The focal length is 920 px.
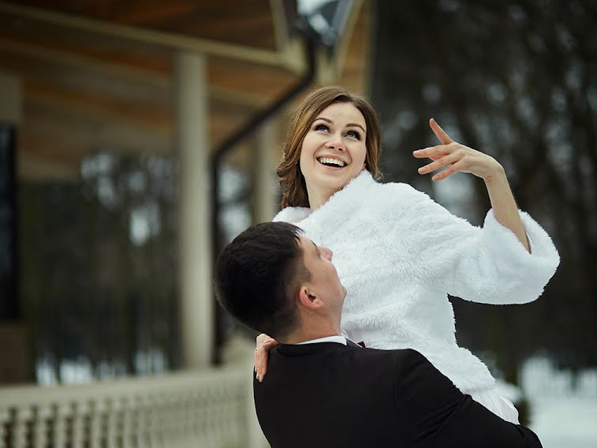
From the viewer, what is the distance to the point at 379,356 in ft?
4.55

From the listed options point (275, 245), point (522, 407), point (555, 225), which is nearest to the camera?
point (275, 245)

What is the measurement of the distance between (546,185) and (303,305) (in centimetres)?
1300

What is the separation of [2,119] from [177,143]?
197 centimetres

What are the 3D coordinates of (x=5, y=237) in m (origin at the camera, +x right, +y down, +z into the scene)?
(-2.40, 0.11, 7.58)

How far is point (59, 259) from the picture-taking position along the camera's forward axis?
592 inches

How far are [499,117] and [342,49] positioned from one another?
7348 mm

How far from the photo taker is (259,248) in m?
1.42

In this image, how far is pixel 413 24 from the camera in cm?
1587

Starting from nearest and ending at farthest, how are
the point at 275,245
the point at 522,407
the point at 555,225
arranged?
the point at 275,245
the point at 522,407
the point at 555,225

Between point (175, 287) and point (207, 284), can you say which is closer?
point (207, 284)

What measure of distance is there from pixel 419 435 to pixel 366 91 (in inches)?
317

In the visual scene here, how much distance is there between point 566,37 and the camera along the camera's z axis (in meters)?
14.1

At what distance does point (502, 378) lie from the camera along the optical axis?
36.1 feet

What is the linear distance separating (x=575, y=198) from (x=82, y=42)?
8.91m

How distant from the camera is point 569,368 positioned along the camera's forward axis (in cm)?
1258

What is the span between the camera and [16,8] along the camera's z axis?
19.9 feet

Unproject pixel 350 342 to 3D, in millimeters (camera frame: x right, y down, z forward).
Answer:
(84, 192, 1482)

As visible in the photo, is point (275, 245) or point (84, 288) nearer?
point (275, 245)

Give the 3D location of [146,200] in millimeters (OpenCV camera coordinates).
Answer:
(-2665, -407, 16155)

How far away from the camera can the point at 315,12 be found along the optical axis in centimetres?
675

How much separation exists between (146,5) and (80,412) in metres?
2.71
